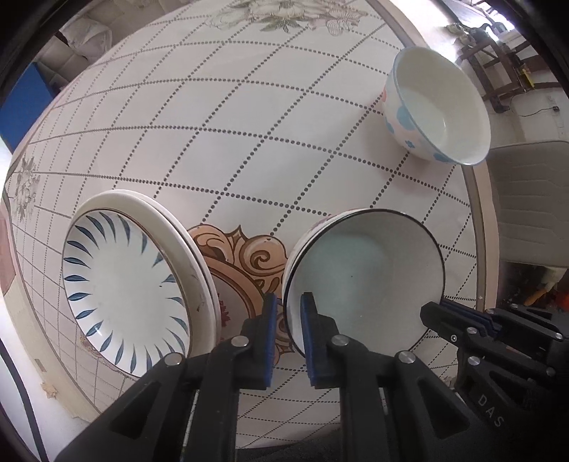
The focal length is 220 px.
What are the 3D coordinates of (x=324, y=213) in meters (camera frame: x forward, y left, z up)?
(0.186, -0.033, 0.024)

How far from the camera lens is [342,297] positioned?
14.3 centimetres

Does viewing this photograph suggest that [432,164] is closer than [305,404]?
Yes

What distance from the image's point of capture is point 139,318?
175mm

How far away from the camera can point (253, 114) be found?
0.555 ft

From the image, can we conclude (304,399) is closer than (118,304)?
No

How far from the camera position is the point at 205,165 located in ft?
0.576

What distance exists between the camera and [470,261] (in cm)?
19.8

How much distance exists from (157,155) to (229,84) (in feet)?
0.317

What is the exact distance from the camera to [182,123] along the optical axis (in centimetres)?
16.7

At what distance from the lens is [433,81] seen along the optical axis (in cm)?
16.1

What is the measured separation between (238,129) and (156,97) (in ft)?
0.352

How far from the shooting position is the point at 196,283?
0.487 ft

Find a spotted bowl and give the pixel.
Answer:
[437,107]

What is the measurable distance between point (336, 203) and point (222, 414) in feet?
0.569

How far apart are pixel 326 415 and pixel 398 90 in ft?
1.205

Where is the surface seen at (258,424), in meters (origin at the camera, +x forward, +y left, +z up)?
(0.228, 0.040, -0.260)
